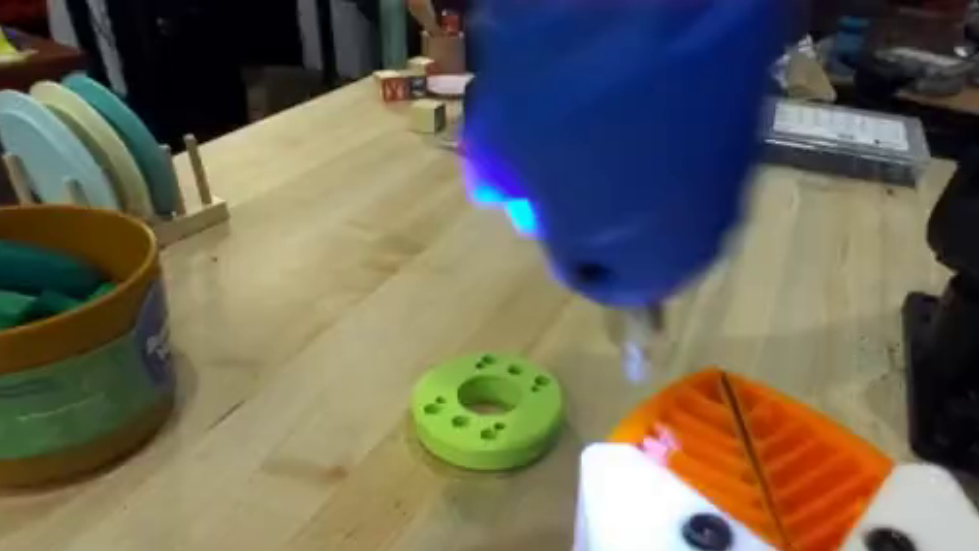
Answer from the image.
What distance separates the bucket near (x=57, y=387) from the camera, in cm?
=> Roughly 32.7 centimetres from the viewpoint.
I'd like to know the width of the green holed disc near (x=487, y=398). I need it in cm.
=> 8.4 centimetres or so.
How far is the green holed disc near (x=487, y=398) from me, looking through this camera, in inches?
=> Roughly 16.8 inches.
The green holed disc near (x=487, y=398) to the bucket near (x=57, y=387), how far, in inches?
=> About 8.5 inches.
